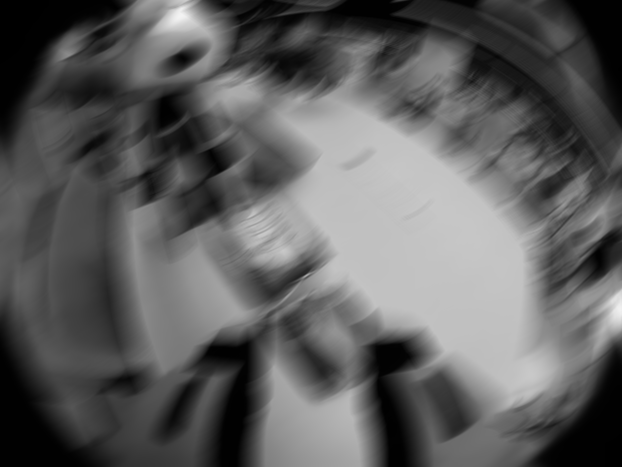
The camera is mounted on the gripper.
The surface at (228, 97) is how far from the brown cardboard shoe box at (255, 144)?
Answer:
24.7 inches
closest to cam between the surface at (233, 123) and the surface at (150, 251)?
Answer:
the surface at (150, 251)
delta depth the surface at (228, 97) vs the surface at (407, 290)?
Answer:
19.2 inches
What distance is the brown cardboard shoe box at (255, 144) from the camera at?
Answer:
17.5 inches
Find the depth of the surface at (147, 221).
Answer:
12.3 inches
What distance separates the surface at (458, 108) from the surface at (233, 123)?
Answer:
201.8 inches
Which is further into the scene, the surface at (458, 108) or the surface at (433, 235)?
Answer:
the surface at (458, 108)
